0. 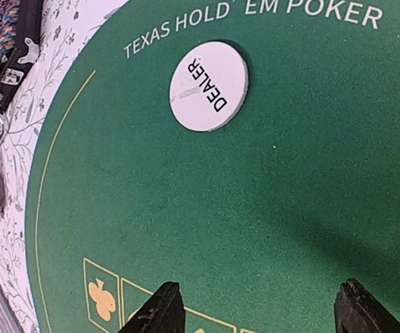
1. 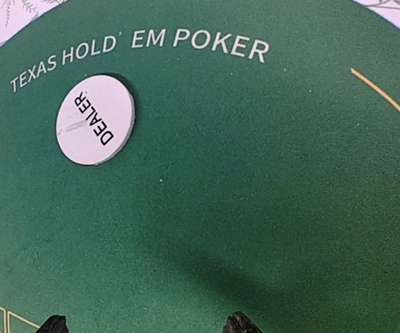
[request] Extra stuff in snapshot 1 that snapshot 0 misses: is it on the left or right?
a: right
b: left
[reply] a
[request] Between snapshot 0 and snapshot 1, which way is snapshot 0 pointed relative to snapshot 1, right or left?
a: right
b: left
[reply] b
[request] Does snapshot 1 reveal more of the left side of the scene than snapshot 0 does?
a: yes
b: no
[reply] b
